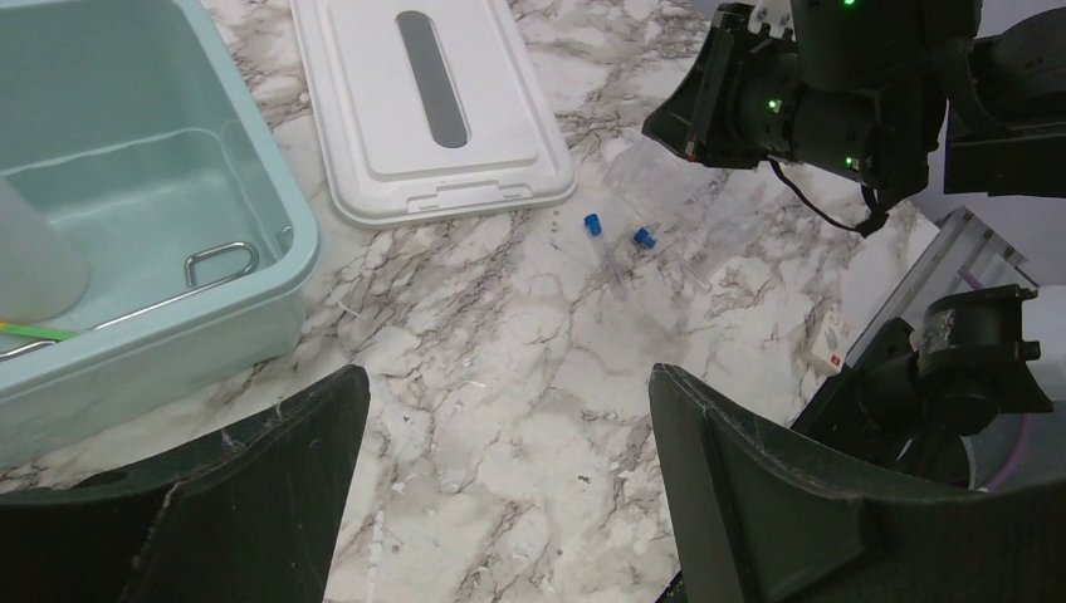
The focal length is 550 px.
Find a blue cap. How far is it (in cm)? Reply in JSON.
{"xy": [593, 226], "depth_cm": 48.6}
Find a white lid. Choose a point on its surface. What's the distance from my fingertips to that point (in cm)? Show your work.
Where the fingertips would meet: pixel (511, 377), depth ≈ 14.9 cm
White lid: pixel (445, 157), depth ≈ 46.7 cm
Forward = object depth - fingertip depth = 46.7 - 14.9 = 31.8 cm
Right of the fingertips ≈ -7.2 cm
Down from the fingertips ≈ -14.8 cm
Total distance = √(forward² + right² + down²) = √(31.8² + (-7.2)² + (-14.8)²) = 35.8 cm
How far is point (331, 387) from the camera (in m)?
0.121
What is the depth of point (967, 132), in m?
0.242
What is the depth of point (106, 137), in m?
0.360
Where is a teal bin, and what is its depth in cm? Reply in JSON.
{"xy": [142, 160], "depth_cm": 38.3}
